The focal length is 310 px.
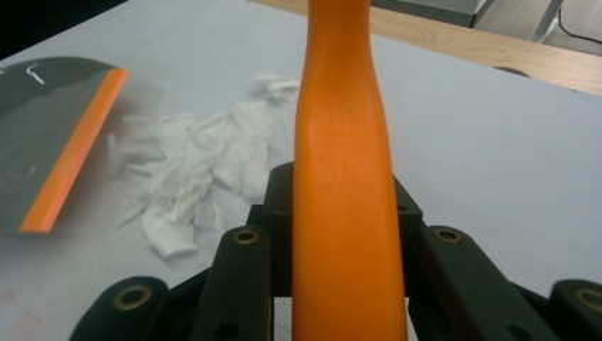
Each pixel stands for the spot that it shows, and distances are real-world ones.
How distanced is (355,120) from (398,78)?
246 millimetres

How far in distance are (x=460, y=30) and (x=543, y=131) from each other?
189 mm

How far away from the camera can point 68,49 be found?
1.354 ft

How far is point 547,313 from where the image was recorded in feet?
0.199

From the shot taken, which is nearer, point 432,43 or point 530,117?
point 530,117

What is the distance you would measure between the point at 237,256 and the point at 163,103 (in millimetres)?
295

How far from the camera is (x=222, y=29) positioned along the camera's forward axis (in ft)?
1.327

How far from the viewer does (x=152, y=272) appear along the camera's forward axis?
0.203 metres

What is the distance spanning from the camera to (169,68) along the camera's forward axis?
0.358 metres

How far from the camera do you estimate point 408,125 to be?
0.261m

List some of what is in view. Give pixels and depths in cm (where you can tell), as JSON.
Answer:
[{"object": "dustpan lip", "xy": [71, 164]}, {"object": "scraps", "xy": [192, 171], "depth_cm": 22.1}]

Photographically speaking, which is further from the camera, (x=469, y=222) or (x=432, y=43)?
(x=432, y=43)

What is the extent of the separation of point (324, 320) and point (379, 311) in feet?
0.038

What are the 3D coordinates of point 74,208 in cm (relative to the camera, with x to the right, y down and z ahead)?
(-18.0, 3.0, 24.3)

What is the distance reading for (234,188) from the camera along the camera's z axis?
0.231 m

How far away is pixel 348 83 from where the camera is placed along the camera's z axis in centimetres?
8.4

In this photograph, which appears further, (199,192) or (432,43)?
(432,43)

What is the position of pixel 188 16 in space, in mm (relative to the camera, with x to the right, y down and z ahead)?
(-160, -219, 437)
